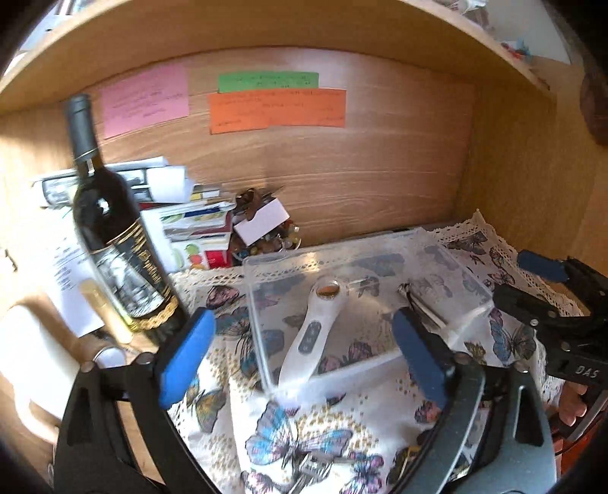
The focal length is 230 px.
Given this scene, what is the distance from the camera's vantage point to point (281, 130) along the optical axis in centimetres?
31.8

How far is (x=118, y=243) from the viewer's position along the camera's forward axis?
0.501 ft

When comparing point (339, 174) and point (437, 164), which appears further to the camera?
point (437, 164)

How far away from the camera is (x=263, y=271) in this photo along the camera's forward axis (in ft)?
1.014

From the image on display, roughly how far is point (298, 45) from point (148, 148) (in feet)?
0.863

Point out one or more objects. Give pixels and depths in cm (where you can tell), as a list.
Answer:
- dark glass wine bottle [114, 236]
- clear plastic box [471, 277]
- butterfly cloth [304, 429]: 16.5 cm

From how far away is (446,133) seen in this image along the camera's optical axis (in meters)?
0.375

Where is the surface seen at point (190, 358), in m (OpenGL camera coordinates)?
(-0.048, -0.048, -0.082)

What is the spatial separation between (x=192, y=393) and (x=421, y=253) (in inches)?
16.00

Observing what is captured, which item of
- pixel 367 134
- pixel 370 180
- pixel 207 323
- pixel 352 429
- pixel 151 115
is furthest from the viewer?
pixel 370 180

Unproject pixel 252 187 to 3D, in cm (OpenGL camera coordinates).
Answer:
(-8.1, 9.3, -35.6)

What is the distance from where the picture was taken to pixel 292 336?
25.5 cm

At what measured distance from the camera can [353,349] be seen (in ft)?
0.786

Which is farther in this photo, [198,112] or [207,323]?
[198,112]

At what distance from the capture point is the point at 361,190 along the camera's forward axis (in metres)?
0.410

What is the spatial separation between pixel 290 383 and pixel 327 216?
0.975ft

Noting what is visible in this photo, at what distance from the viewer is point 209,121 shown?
0.915 ft

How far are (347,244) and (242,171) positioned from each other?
0.205 m
